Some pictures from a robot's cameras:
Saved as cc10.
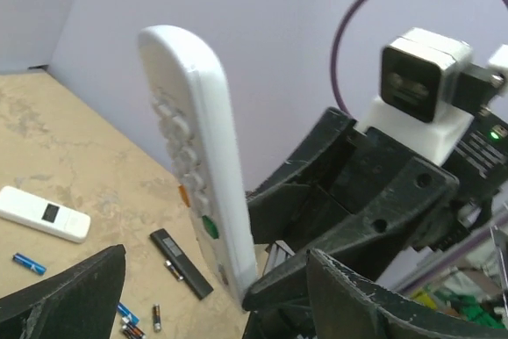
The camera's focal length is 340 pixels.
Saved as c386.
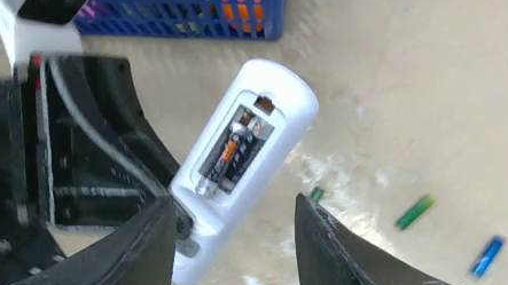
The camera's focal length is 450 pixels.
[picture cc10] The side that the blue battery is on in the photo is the left.
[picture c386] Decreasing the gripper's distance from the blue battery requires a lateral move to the right.
